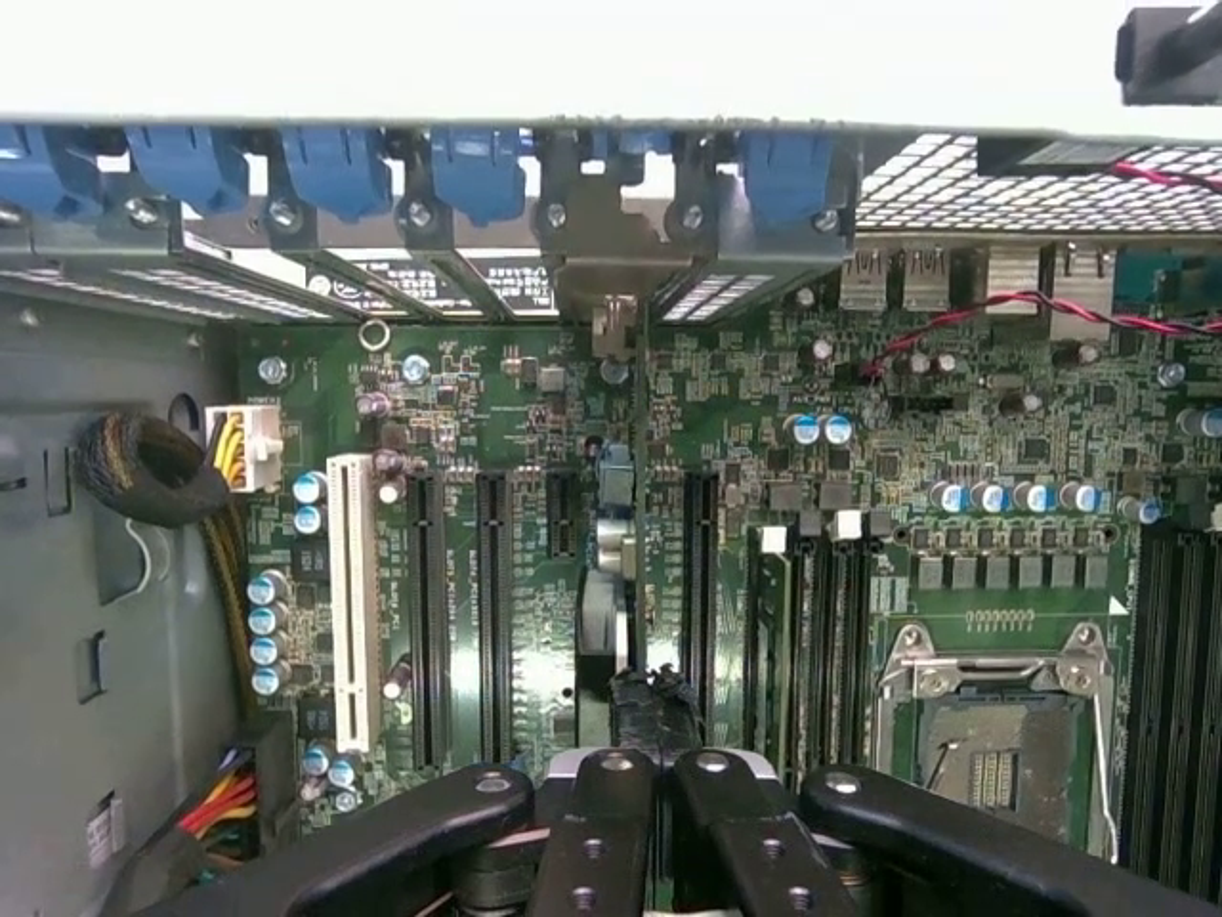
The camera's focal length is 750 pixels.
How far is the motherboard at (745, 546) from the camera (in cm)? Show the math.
True size ~ 27.6 cm
Endpoints: (250, 529), (1149, 561)
Size in pixels = sqrt((1149 - 250)**2 + (561 - 529)**2) = 900 px
Depth = focal length * true size / size in pixels = 750 * 27.6 / 900 = 23.0 cm
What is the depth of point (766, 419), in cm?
22.5
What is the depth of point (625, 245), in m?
0.113
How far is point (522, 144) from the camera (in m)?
0.105
